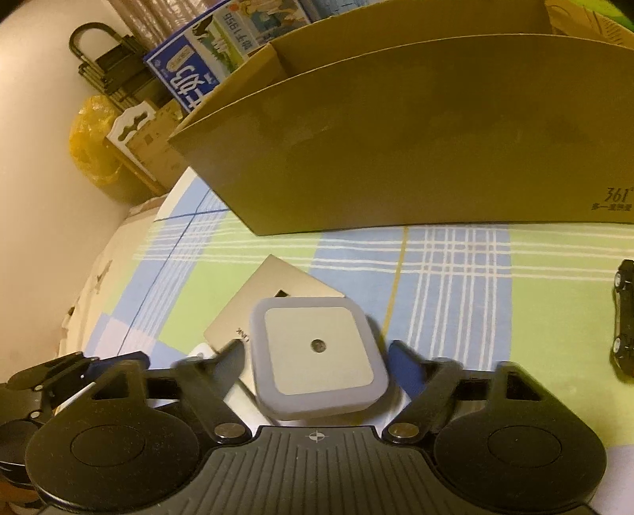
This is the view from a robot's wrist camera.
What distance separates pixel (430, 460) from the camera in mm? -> 47
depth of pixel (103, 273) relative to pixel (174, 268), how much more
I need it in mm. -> 853
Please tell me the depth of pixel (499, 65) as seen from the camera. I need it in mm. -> 86
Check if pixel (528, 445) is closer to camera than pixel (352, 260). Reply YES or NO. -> YES
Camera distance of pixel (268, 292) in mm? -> 222
